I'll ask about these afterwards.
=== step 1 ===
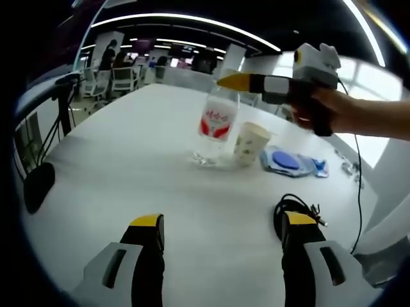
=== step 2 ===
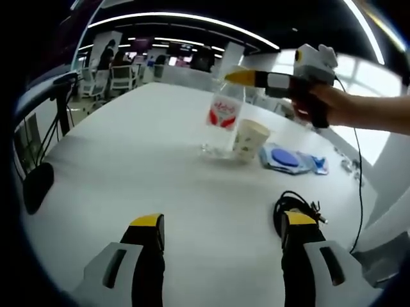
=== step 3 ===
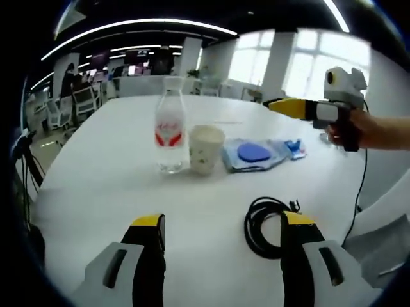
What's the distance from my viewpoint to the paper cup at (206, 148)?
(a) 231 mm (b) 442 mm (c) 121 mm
a
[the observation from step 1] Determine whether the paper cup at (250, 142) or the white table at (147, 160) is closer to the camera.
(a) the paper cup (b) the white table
b
